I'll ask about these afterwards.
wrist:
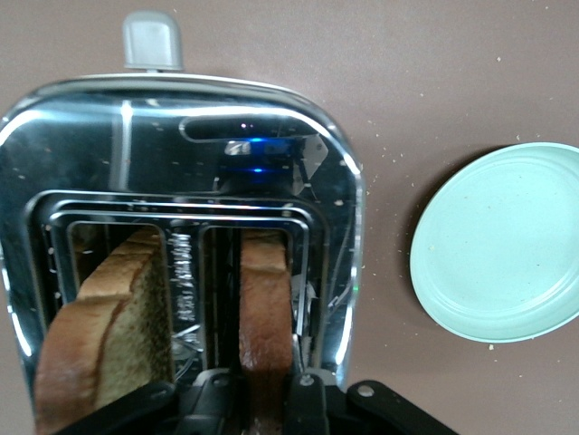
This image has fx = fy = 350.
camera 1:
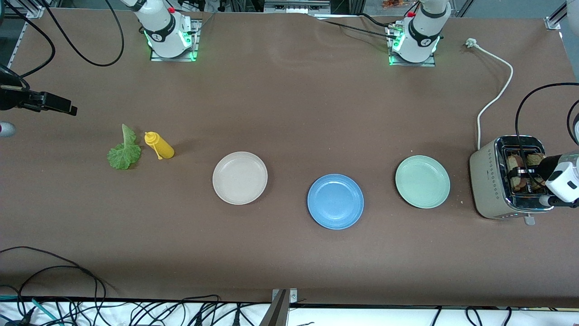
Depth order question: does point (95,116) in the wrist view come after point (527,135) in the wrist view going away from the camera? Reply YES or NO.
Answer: NO
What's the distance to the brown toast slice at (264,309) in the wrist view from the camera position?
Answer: ~13.1 centimetres
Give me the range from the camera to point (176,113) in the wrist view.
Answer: ~12.4 centimetres
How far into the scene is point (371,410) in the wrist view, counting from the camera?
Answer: ~10.1 centimetres
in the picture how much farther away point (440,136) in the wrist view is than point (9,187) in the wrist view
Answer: ~18.2 centimetres
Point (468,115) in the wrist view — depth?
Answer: ~30.6 centimetres
